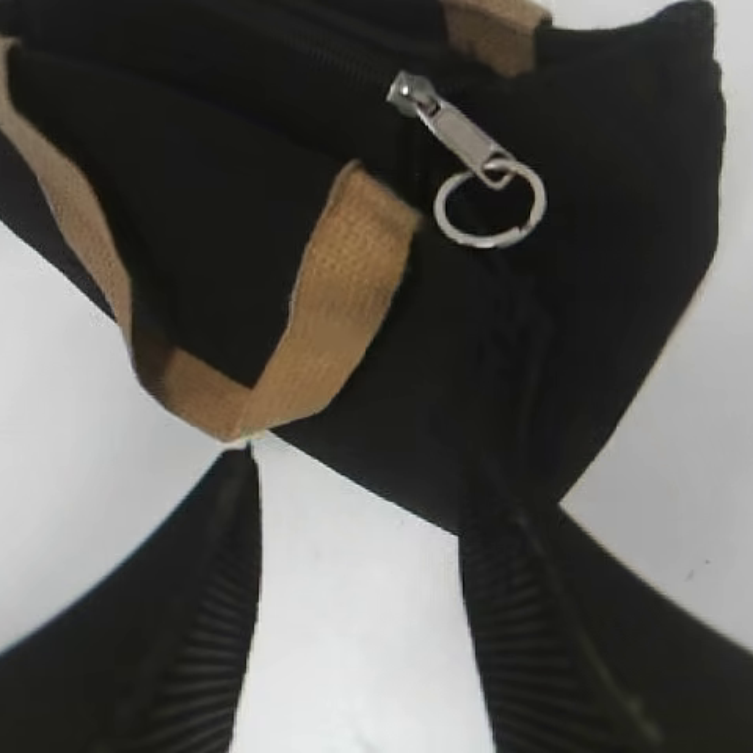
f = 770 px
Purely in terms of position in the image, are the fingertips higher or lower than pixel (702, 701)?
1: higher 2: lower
1
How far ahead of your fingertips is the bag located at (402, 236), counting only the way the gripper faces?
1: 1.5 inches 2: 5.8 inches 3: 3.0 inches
3
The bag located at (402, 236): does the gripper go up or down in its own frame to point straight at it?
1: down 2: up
2
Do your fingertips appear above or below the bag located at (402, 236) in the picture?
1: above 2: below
2
